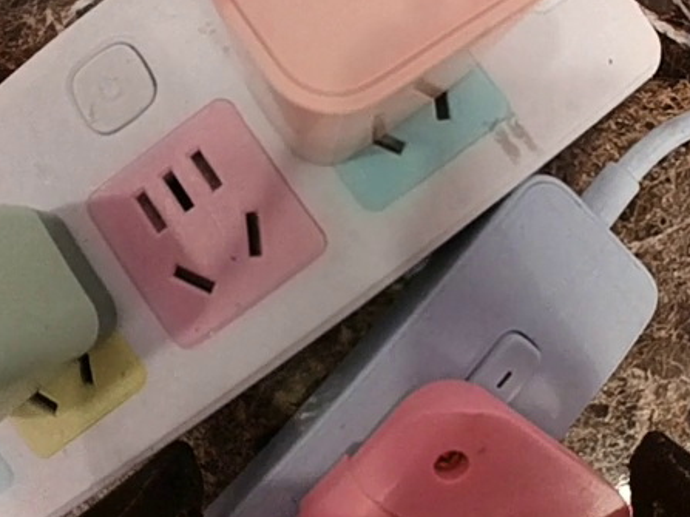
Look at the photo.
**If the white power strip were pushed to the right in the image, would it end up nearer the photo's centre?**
yes

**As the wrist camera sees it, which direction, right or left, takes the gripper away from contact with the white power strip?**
right

